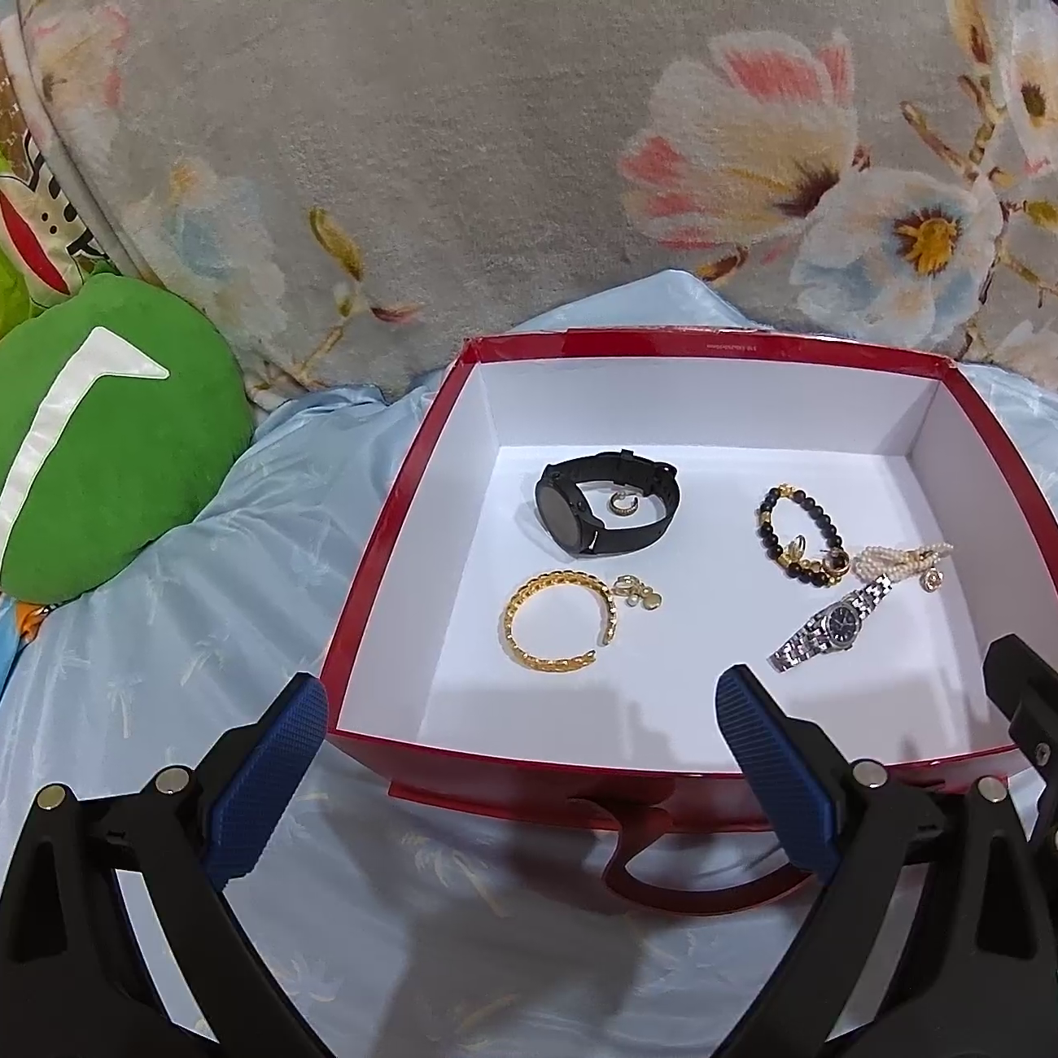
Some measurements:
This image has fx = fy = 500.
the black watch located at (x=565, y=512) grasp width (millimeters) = 84
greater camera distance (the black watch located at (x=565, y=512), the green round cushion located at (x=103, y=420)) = green round cushion
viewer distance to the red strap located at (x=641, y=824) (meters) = 0.14
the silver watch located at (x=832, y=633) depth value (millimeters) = 220
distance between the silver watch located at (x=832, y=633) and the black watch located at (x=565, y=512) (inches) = 6
